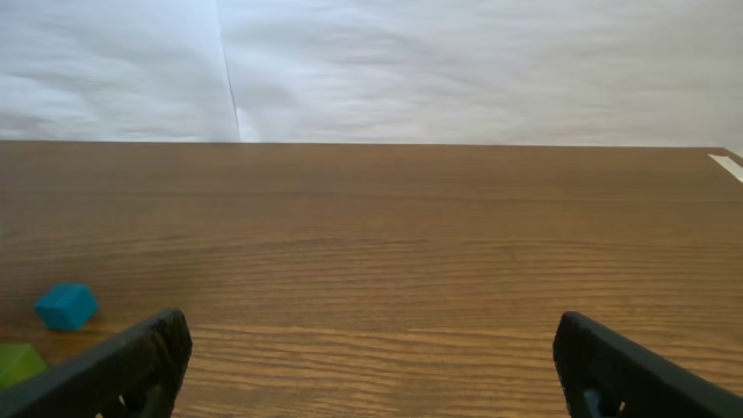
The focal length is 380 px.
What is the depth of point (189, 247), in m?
0.403
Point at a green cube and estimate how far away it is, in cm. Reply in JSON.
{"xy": [21, 364], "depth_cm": 25.8}
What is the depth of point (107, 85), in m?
0.595
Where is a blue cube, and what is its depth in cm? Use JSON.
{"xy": [65, 307], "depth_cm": 30.0}
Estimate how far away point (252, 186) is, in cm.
51.5
